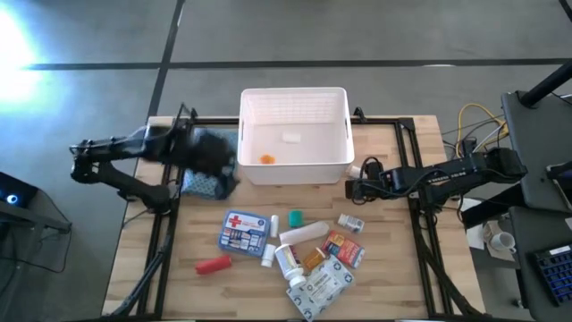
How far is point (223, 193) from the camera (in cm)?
67.0
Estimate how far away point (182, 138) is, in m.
0.61
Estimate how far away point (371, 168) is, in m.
0.92
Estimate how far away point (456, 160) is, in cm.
71.4
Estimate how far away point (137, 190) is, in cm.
83.1
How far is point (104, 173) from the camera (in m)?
0.73
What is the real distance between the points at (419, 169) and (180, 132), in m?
0.61
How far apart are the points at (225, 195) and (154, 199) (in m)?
0.34
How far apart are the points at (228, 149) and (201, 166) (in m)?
0.07
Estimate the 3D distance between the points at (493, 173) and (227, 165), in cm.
67.1
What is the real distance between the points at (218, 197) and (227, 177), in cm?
5.1
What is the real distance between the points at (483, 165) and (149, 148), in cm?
74.9
